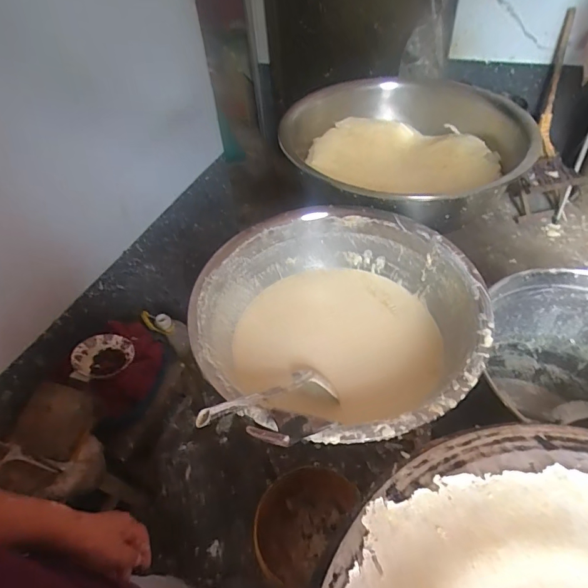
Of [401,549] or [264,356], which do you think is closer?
[401,549]

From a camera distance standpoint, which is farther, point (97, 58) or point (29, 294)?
point (29, 294)

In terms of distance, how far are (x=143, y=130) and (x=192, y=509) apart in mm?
1086

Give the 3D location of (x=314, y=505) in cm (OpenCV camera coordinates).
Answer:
(5.0, 51.5, 101.4)

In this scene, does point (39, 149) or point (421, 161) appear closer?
point (39, 149)

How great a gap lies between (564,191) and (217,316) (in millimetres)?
1943

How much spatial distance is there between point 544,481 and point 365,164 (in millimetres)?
981

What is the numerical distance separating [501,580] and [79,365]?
0.98 m

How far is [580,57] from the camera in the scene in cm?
168.4

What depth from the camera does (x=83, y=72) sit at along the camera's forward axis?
1.517ft

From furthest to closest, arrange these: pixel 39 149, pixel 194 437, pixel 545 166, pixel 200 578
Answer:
pixel 545 166 > pixel 194 437 > pixel 200 578 > pixel 39 149

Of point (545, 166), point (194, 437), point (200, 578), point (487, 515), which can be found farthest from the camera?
point (545, 166)

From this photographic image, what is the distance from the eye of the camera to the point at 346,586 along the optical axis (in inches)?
18.02

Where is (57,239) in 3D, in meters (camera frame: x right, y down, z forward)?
(-0.481, -0.111, 0.847)

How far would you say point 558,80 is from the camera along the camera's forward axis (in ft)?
5.78

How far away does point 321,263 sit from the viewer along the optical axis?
104.7 cm

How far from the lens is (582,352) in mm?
1204

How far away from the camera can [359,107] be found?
135.3 cm

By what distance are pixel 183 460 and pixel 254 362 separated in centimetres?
60.6

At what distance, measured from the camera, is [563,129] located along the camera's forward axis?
1.83 metres

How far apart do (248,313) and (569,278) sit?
822 millimetres

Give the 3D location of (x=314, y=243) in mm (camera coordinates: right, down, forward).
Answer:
(49, -124, 1012)

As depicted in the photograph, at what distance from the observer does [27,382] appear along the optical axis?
0.97 m
